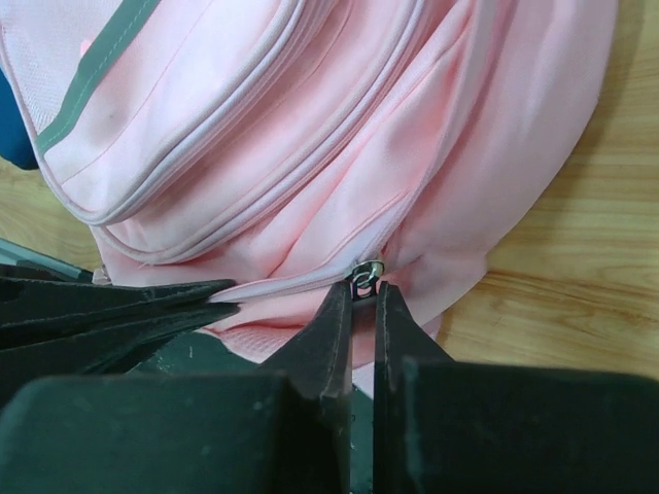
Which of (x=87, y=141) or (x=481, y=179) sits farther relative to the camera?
(x=87, y=141)

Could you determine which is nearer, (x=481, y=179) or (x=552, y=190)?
(x=481, y=179)

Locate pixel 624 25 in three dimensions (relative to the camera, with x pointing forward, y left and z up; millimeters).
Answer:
(154, -110, 82)

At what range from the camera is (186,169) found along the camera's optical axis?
0.603ft

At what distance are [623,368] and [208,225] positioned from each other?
173 millimetres

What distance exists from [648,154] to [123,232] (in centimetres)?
23.5

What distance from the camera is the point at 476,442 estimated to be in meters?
0.030

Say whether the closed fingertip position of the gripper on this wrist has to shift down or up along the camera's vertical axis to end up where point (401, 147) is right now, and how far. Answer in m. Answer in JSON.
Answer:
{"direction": "up", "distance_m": 0.046}

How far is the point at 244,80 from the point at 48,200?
44.8cm

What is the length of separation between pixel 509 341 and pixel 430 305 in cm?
4.9

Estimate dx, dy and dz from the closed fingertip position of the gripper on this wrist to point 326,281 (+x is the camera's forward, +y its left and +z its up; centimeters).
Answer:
(0.0, 0.6, 0.6)

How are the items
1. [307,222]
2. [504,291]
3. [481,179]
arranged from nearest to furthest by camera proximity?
[481,179] < [307,222] < [504,291]

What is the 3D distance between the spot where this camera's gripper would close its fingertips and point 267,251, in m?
0.043

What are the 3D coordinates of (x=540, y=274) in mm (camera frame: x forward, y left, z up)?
(177, -88, -11)

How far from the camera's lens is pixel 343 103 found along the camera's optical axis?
0.457 ft

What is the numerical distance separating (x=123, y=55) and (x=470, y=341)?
193 mm

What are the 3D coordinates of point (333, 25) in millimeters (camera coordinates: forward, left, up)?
(138, -1, 70)

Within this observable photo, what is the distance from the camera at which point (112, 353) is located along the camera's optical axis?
6.40 inches

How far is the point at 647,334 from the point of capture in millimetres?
153

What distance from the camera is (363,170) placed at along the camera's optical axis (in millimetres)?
134

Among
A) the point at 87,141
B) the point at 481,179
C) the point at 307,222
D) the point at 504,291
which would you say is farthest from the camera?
the point at 87,141

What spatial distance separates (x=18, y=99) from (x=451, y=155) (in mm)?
239

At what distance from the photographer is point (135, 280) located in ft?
0.769

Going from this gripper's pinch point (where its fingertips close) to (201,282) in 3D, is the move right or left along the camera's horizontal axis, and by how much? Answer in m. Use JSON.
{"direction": "left", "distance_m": 0.059}

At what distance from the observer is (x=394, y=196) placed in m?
0.132

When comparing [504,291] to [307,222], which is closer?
[307,222]

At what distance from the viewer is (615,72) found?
0.156 meters
